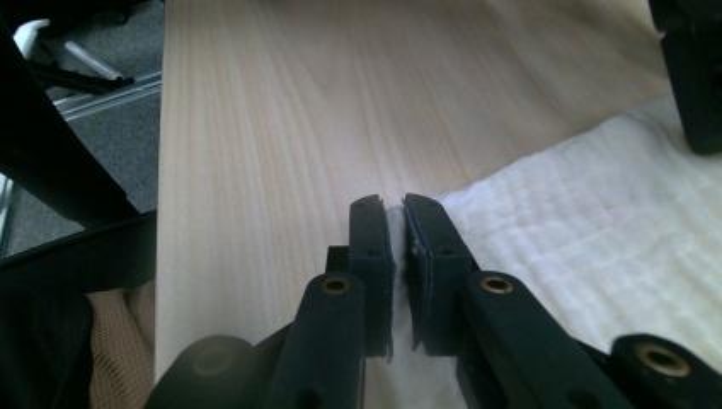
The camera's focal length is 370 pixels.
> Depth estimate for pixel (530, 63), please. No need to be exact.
14 cm
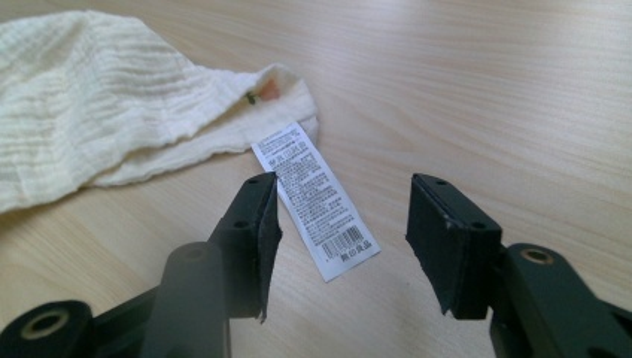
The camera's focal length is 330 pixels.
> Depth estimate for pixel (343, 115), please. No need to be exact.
20 cm
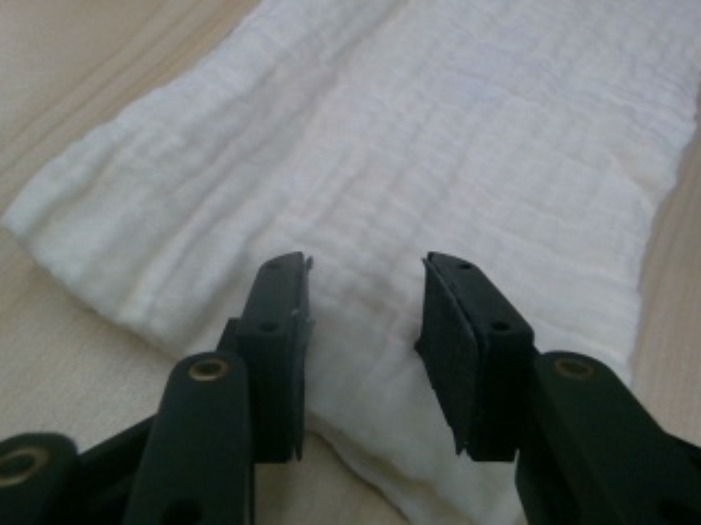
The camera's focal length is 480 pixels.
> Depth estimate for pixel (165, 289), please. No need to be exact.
9 cm
